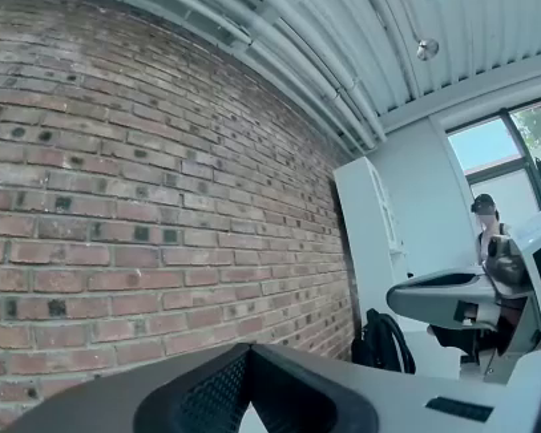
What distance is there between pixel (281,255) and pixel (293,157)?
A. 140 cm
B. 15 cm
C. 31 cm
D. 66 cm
D. 66 cm
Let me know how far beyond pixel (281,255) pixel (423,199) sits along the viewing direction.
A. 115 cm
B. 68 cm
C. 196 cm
A. 115 cm
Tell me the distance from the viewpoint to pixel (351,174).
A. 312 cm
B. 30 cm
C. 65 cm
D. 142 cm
D. 142 cm
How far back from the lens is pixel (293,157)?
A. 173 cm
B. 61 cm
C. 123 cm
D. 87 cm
C. 123 cm
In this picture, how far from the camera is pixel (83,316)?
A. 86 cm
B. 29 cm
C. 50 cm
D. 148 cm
B. 29 cm
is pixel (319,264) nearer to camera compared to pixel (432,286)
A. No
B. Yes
A. No
